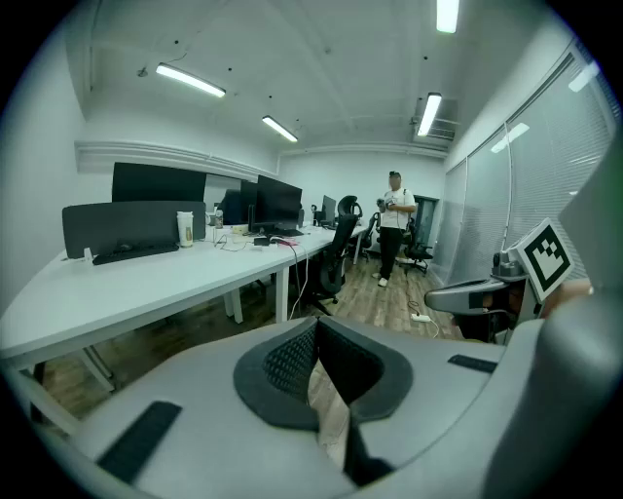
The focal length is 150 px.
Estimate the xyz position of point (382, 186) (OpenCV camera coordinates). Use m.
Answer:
(1.763, -1.572, 3.489)

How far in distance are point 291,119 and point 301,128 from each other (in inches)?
19.38

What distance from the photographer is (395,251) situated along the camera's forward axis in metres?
2.095

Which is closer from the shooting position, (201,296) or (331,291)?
(201,296)

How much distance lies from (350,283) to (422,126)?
301.4 cm

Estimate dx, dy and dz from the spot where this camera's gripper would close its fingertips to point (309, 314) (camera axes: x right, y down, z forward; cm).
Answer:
(-6.1, 62.5, 129.3)

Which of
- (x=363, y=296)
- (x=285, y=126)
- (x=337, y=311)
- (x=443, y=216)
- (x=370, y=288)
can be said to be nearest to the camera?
(x=337, y=311)

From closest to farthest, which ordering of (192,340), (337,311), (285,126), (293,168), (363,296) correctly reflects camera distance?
(192,340), (337,311), (363,296), (285,126), (293,168)

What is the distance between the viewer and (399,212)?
6.321ft

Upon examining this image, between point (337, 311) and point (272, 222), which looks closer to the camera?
point (272, 222)

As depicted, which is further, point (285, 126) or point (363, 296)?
point (285, 126)

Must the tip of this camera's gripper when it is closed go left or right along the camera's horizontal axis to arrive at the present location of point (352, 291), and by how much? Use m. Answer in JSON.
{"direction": "right", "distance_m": 0.517}

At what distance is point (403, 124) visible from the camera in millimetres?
2632

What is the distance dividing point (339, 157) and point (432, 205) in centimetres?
293.8

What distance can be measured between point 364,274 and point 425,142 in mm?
3500

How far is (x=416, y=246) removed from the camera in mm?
2786

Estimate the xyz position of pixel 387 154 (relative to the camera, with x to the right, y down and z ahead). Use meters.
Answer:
(1.954, -2.461, 3.307)

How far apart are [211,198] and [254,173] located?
4.489ft

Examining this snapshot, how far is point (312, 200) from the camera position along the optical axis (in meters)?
4.262

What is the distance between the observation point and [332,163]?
3913mm

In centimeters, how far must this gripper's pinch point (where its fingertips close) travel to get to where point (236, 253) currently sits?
70.0

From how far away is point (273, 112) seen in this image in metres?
2.734

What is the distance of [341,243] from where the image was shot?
3.675 ft

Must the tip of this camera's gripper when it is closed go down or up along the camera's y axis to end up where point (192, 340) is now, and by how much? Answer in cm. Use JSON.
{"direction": "down", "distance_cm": 66.9}

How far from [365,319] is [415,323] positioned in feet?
1.885

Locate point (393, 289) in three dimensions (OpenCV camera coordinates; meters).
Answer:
(1.212, 0.658, 2.047)

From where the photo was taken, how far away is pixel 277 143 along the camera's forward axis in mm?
4114
